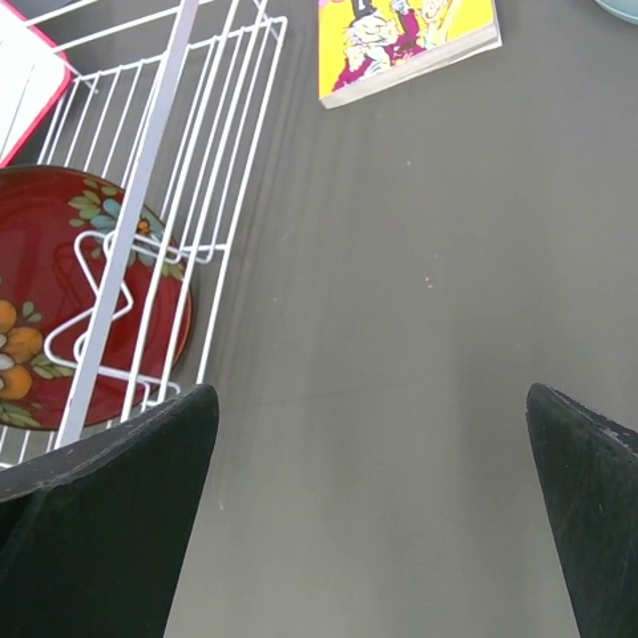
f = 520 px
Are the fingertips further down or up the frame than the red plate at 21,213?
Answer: down
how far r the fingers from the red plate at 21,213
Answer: 10.7 inches
